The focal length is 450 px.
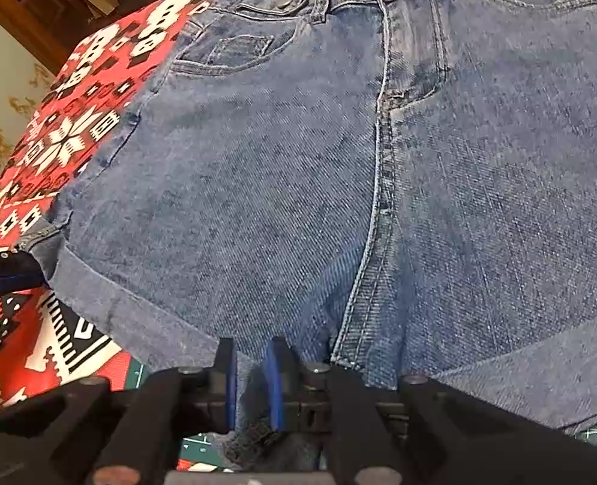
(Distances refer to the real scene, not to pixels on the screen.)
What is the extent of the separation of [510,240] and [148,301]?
183 mm

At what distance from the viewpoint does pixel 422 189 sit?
19.2 centimetres

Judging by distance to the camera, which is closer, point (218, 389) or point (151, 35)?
point (218, 389)

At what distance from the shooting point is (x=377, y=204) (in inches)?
7.76

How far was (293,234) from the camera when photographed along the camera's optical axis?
214mm

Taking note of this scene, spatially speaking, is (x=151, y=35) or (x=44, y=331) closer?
(x=44, y=331)

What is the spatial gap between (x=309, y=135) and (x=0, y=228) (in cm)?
33.9

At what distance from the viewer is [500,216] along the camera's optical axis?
6.76 inches

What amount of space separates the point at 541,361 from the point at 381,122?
0.452 ft

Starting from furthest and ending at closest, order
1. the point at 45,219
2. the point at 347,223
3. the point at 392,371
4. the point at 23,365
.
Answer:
1. the point at 45,219
2. the point at 23,365
3. the point at 347,223
4. the point at 392,371

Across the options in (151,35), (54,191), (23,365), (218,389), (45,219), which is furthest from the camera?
(151,35)

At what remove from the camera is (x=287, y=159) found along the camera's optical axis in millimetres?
236

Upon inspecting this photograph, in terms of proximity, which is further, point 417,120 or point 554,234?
point 417,120

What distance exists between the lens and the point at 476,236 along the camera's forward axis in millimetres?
173

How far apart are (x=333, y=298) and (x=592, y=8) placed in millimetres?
232

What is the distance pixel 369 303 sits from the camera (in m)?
0.171

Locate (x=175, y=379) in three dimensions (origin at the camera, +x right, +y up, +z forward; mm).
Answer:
(-25, -29, 87)

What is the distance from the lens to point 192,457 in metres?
0.174

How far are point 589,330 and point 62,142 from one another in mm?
461

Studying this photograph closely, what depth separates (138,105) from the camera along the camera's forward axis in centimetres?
33.5

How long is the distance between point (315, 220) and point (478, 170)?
0.262 ft

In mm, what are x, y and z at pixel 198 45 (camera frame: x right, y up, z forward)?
(-80, 163, 337)

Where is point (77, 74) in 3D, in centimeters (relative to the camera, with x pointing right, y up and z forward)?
(-27.9, 21.9, 49.2)
